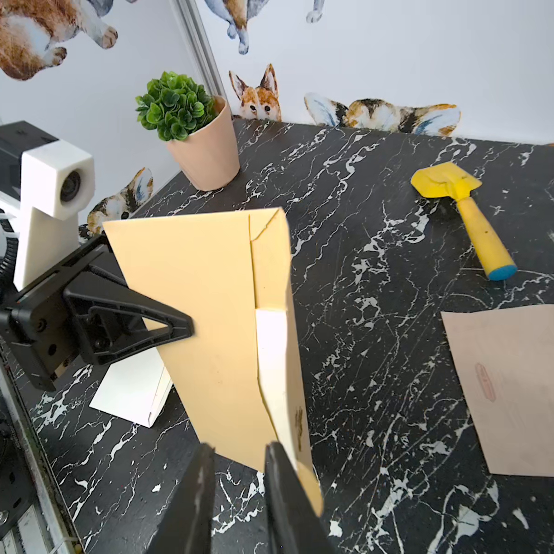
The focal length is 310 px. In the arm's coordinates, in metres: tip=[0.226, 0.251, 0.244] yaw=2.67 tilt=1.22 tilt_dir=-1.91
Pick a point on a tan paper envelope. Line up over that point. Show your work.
Tan paper envelope: at (208, 307)
Where the gripper would land: (335, 536)
Gap right in the image ~ -0.030 m
Gap up in the image ~ 0.079 m
Image right, in the arm's axes = (cos(yaw), sin(yaw)) = (cos(2.67), sin(2.67)) = (-0.891, 0.454)
Image up, in the arm's axes = (-sin(yaw), cos(yaw)) = (-0.454, -0.891)
Move = gap right * image right + gap up * image up = -0.030 * (-0.891, 0.454) + 0.079 * (-0.454, -0.891) = (-0.009, -0.084) m
Goal = tip + move = (0.226, 0.251) + (-0.009, -0.084) = (0.217, 0.167) m
Distance to move = sqrt((-0.009)**2 + (-0.084)**2) = 0.084 m
Already lined up (within 0.02 m)? 0.084 >= 0.02, so no
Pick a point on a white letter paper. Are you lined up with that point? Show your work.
White letter paper: at (270, 365)
Where the gripper would land: (335, 536)
Gap right in the image ~ -0.003 m
Gap up in the image ~ 0.056 m
Image right, in the arm's axes = (cos(yaw), sin(yaw)) = (cos(2.67), sin(2.67)) = (-0.891, 0.454)
Image up, in the arm's axes = (-sin(yaw), cos(yaw)) = (-0.454, -0.891)
Move = gap right * image right + gap up * image up = -0.003 * (-0.891, 0.454) + 0.056 * (-0.454, -0.891) = (-0.023, -0.051) m
Goal = tip + move = (0.226, 0.251) + (-0.023, -0.051) = (0.203, 0.200) m
Distance to move = sqrt((-0.023)**2 + (-0.051)**2) = 0.056 m
Lined up (within 0.02 m)? 0.056 >= 0.02, so no
